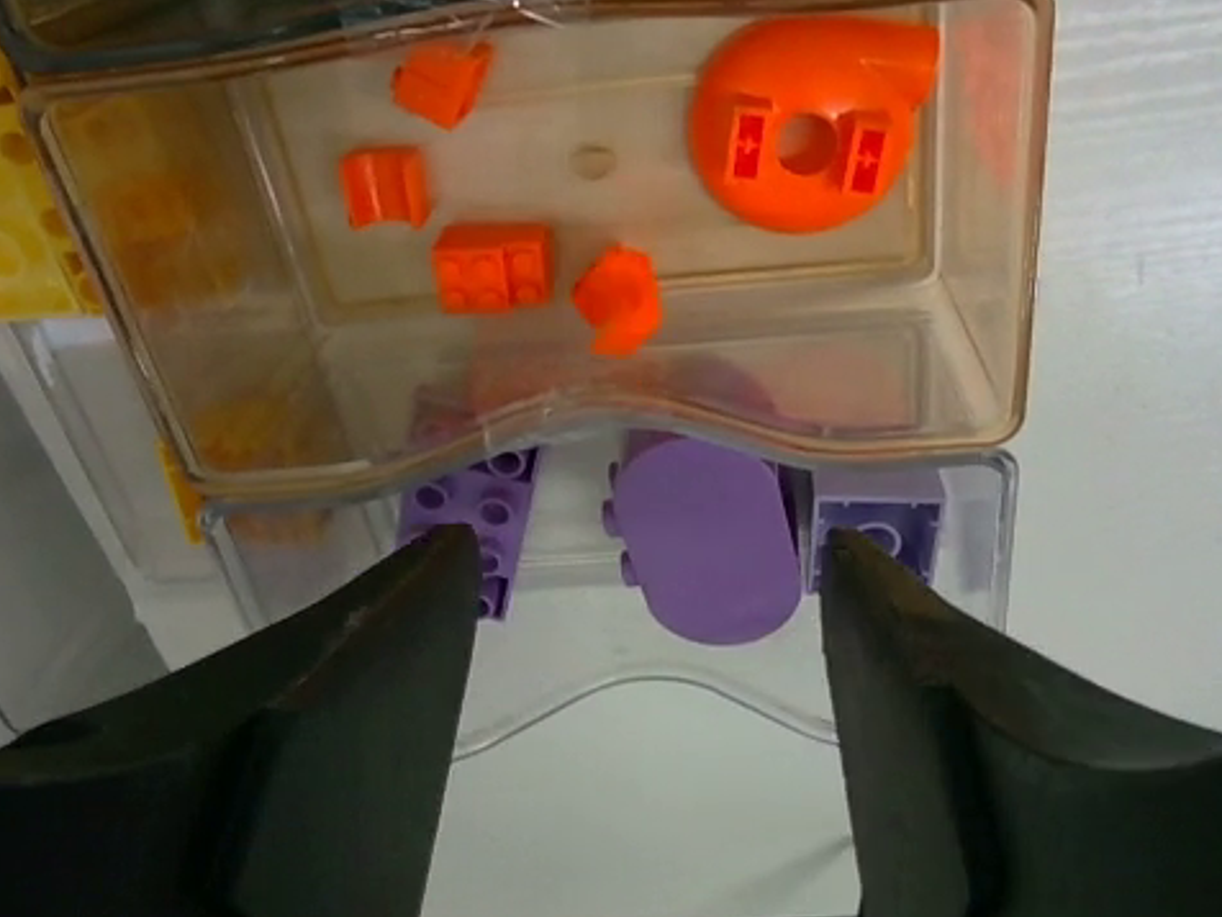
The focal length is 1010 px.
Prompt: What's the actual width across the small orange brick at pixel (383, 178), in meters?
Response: approx. 0.018 meters

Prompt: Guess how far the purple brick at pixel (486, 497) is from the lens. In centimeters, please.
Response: approx. 24.4 centimeters

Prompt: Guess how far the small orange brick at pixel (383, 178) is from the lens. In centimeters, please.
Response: approx. 22.0 centimeters

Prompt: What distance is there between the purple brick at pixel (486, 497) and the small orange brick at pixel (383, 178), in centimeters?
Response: approx. 7.7 centimeters

